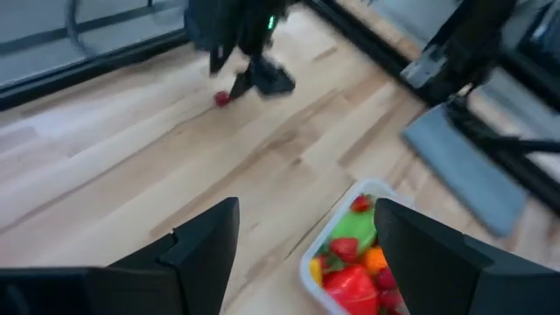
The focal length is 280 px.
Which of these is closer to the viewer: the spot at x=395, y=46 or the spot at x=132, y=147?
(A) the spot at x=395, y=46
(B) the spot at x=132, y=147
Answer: B
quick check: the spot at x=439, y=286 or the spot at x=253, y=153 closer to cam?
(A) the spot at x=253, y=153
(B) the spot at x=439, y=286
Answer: B
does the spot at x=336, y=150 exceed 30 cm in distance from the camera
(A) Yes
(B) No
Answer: A
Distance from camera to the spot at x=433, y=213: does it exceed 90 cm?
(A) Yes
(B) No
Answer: B
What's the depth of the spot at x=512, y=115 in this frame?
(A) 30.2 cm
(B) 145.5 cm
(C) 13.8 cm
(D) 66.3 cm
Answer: D
